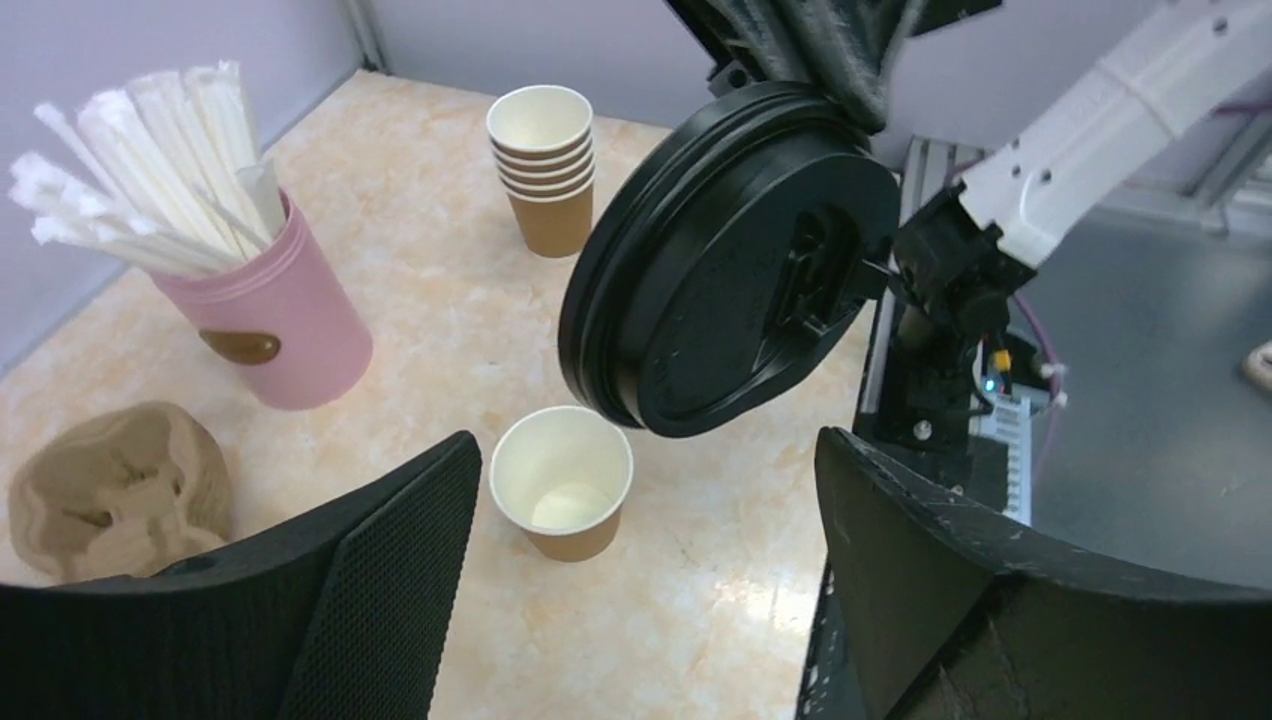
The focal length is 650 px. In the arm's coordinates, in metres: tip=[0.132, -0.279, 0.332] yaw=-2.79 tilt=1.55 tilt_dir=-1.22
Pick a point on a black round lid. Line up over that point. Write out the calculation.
Black round lid: pixel (726, 278)
Going straight down, the gripper lands at: (646, 444)
Offset right in the image ~ 0.017 m
Offset up in the image ~ 0.013 m
Image right, in the arm's axes = (cos(yaw), sin(yaw)) = (cos(-2.79), sin(-2.79)) = (-0.939, -0.344)
Image up, in the arm's axes = (-sin(yaw), cos(yaw)) = (0.344, -0.939)
Move = offset right * image right + offset up * image up = 0.017 * (-0.939, -0.344) + 0.013 * (0.344, -0.939) = (-0.011, -0.018) m
Goal = tip + move = (0.132, -0.279) + (-0.011, -0.018) = (0.121, -0.297) m
Distance to move = sqrt((-0.011)**2 + (-0.018)**2) = 0.021 m
Already lined up (within 0.02 m)? 0.021 >= 0.02, so no
